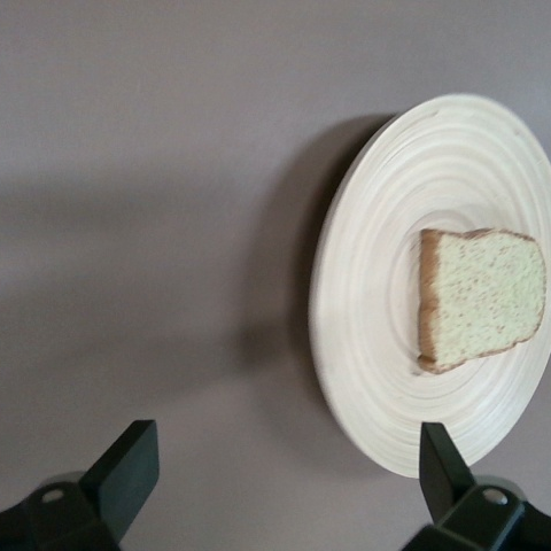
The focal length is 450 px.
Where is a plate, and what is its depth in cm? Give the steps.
Pixel: (457, 165)
Edge pixels: (403, 474), (472, 96)
Size in pixels = sqrt((472 - 403)^2 + (474 - 96)^2) = 384 px
Actual size: about 29.5 cm
Depth = focal length * actual size / size in pixels = 450 * 29.5 / 384 = 34.6 cm
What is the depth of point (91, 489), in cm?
11.4
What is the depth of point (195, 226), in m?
0.266
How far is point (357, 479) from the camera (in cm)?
37.1
